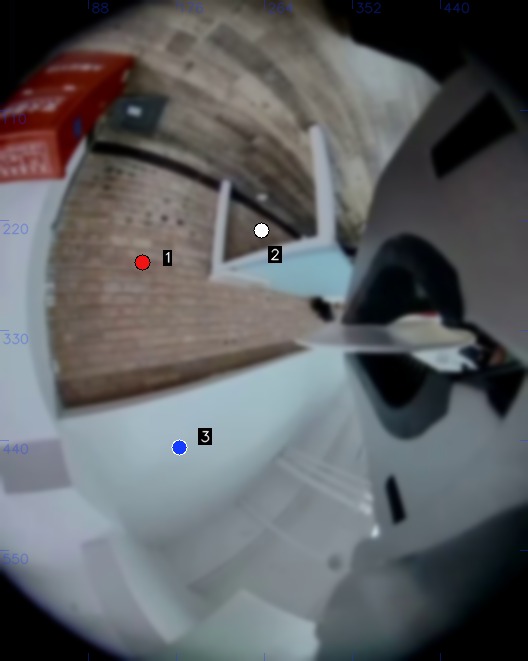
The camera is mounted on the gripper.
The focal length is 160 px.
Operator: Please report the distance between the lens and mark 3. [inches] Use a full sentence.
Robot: From the viewpoint of this photo, mark 3 is 31.1in away.
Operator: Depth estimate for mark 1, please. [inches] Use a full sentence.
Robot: The camera depth at mark 1 is 26.5in.
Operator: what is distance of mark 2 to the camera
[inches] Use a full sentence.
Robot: Mark 2 appears at a camera distance of 49.8in.
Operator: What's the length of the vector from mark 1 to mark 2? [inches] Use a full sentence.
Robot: The distance of mark 1 from mark 2 is about 39.7in.
